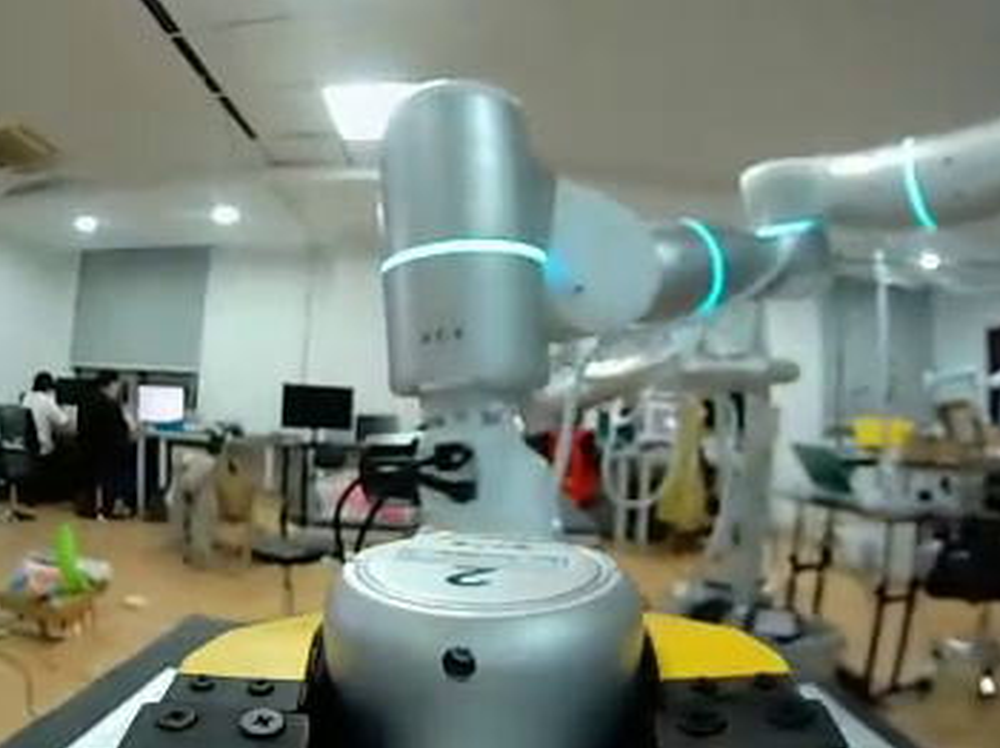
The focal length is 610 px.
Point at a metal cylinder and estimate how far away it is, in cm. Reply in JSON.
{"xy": [464, 184], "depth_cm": 33.6}
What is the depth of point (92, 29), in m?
1.99
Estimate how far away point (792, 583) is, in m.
2.15
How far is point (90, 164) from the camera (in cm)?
332.9
